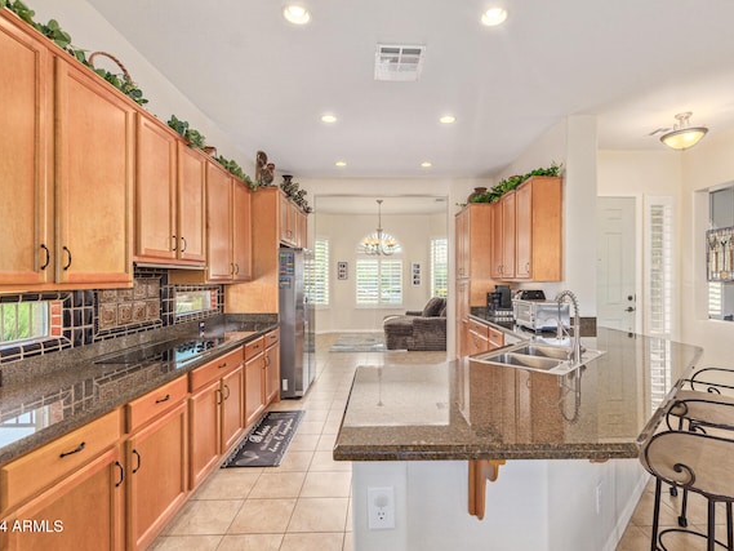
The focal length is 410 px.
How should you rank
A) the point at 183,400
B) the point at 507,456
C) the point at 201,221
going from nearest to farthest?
the point at 507,456 → the point at 183,400 → the point at 201,221

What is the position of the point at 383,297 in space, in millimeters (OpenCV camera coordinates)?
(424, 539, 10187)

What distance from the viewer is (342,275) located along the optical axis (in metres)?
10.2

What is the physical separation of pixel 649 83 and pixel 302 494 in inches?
150

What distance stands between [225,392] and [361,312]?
726 centimetres

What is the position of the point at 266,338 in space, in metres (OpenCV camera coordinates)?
(-0.96, 0.61, 4.02)

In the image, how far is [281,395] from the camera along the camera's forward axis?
4599 mm

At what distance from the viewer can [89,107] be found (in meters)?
1.94

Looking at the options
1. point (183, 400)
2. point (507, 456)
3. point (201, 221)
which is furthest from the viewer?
point (201, 221)

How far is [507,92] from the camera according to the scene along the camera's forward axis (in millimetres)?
3203

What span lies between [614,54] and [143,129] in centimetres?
295

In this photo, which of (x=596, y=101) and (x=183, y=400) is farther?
(x=596, y=101)

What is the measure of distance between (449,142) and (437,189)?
177 cm

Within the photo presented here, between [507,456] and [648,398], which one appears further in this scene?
[648,398]

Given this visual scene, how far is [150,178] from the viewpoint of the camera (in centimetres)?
245

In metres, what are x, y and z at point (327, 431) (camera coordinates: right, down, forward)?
(-0.35, 1.39, 3.70)

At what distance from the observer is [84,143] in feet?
6.24

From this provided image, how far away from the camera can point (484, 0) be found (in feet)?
7.05

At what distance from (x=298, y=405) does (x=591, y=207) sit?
3499 millimetres

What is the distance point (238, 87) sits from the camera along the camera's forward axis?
321 cm

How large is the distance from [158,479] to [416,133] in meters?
3.54

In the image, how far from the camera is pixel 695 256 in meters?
4.54

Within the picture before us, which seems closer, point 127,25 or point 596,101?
point 127,25
